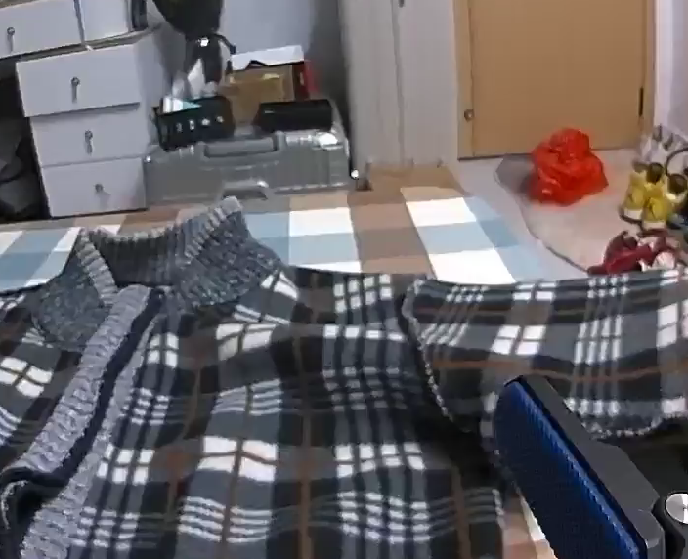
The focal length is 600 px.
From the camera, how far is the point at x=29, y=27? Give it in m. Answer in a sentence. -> Its depth is about 1.24 m.
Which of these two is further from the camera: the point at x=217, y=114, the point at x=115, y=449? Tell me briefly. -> Probably the point at x=217, y=114.
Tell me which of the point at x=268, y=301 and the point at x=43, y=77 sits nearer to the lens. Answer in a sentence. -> That's the point at x=268, y=301.
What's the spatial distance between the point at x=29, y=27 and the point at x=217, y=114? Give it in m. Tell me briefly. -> Straight line: 0.56 m.
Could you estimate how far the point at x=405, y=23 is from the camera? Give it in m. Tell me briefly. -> 1.35 m from the camera.
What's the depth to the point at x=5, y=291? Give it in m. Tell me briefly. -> Approximately 0.46 m.
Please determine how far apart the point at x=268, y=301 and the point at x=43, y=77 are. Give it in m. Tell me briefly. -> Close to 1.22 m.
